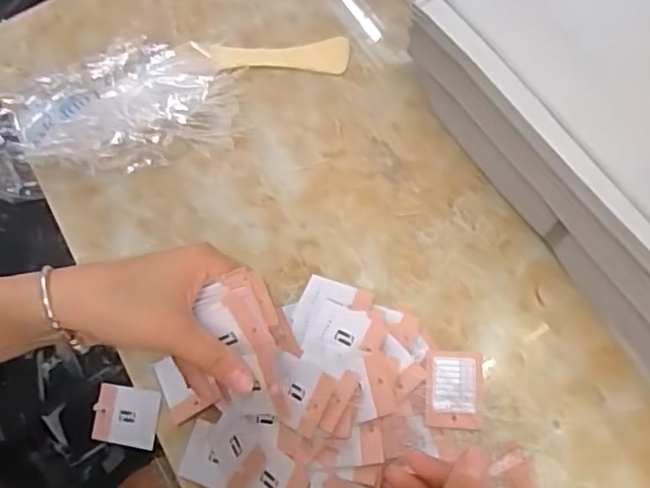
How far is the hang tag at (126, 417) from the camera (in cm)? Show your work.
Opposite edges: (93, 408), (158, 418)
Physical span ~ 4.6 cm
Span in pixels = sqrt((158 - 93)**2 + (418 - 408)**2) = 66 px
Focal length ~ 600 px
Depth = focal length * physical span / span in pixels = 600 * 4.6 / 66 = 41.8 cm
